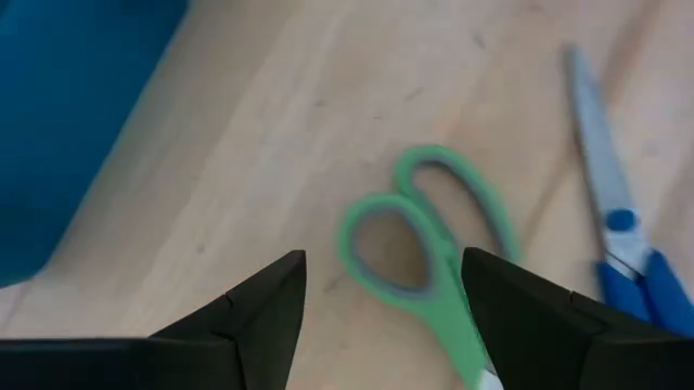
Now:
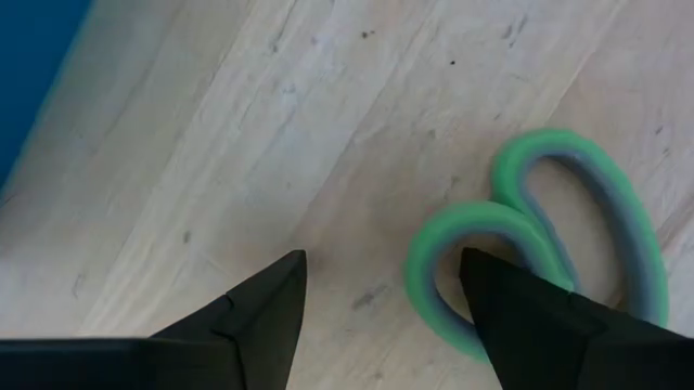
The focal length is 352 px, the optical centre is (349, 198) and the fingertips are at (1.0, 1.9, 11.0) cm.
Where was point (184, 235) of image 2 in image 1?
[199, 247]
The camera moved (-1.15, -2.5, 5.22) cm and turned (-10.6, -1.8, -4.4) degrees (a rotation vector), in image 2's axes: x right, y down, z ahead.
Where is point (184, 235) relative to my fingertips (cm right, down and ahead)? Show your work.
Same point in image 1: (199, 247)
Lens distortion: small
Without the rotation = (199, 247) rotated by (10.6, 1.8, 4.4) degrees = (212, 170)
Parallax in y = 170 - 235 = -65 px
Pixels from centre = 170 - 198 = -28 px
Depth = (focal length * move down - pixels from centre * move ahead) / parallax = (352 * (-2.5) - (-28) * 5.22) / (-65) = (-880 - (-146.16)) / (-65) = -733.84 / (-65) = 11.3 cm
Right of the camera = (x - centre x) * depth / focal length = (184 - 349) * 11.3 / 352 = -5.3 cm
Down from the camera = (y - centre y) * depth / focal length = (235 - 198) * 11.3 / 352 = 1.2 cm
Offset = (right, down, depth) - fingertips = (-5.3, 1.2, 11.3) - (1.0, 1.9, 11.0) = (-6.3, -0.7, 0.3) cm
Is that point where the fingertips would close? no
